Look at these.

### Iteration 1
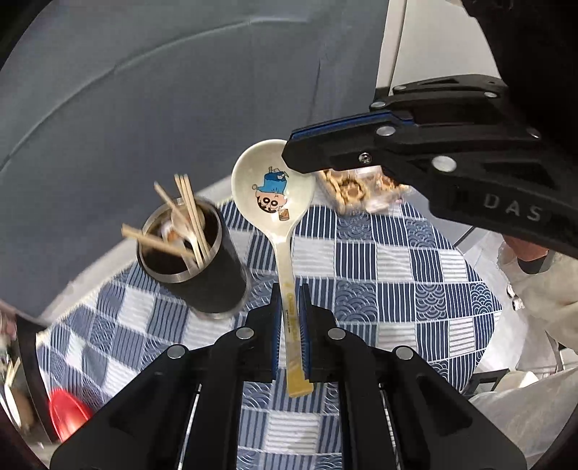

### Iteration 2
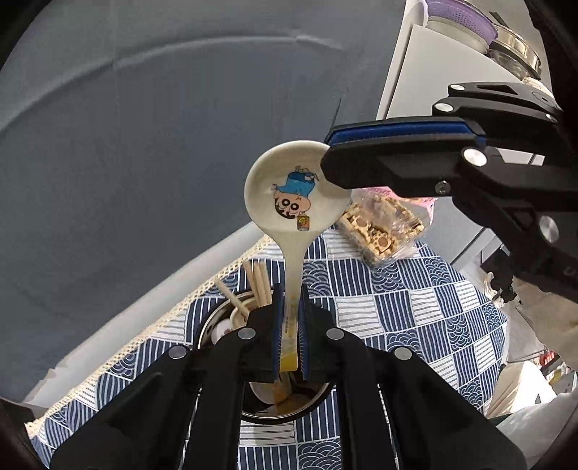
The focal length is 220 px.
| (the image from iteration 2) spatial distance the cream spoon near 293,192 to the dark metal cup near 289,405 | 0.136 meters. |
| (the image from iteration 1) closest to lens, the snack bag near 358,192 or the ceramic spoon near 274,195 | The ceramic spoon. |
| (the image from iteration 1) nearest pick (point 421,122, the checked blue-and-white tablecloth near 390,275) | Point 421,122. |
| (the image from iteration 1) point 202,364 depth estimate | 0.067 meters. |
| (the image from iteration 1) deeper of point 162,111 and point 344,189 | Point 344,189. |
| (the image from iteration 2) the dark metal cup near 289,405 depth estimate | 0.119 meters. |
